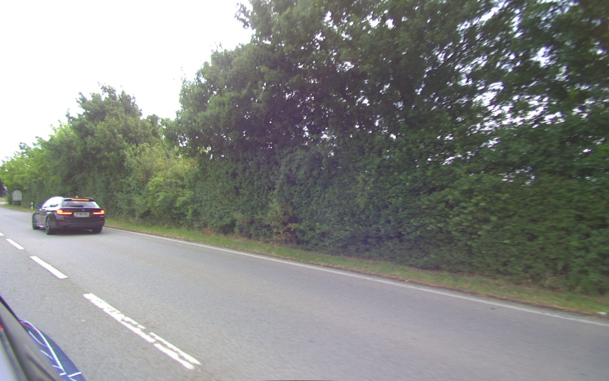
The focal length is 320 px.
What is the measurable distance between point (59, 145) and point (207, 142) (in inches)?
676

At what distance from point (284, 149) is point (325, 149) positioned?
215cm

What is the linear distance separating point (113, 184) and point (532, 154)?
2048 centimetres

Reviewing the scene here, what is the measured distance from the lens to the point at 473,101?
254 inches

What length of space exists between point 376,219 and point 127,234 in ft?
31.3

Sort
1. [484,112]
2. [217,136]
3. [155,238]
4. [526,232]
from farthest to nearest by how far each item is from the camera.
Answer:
1. [217,136]
2. [155,238]
3. [484,112]
4. [526,232]

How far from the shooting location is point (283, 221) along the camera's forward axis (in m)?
9.87

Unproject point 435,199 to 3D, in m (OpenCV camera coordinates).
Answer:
(2.98, 0.22, 6.93)

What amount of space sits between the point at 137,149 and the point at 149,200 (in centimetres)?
262

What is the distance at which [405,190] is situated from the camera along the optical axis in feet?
24.4

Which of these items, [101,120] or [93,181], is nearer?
[101,120]

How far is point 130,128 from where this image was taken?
1903cm

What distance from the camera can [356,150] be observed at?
821 centimetres

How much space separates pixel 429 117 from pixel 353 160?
2.11m

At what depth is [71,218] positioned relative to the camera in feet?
36.6

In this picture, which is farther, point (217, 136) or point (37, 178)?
point (37, 178)

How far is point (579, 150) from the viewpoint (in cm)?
530

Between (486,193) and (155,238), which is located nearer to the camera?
(486,193)

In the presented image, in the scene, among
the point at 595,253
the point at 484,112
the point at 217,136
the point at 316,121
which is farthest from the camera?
the point at 217,136

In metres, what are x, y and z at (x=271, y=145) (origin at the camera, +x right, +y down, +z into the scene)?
(-1.03, -1.56, 11.48)

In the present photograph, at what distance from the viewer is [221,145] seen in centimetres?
1230

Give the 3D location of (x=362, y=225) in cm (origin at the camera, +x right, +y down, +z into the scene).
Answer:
(164, 93, 834)

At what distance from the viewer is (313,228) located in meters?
9.47
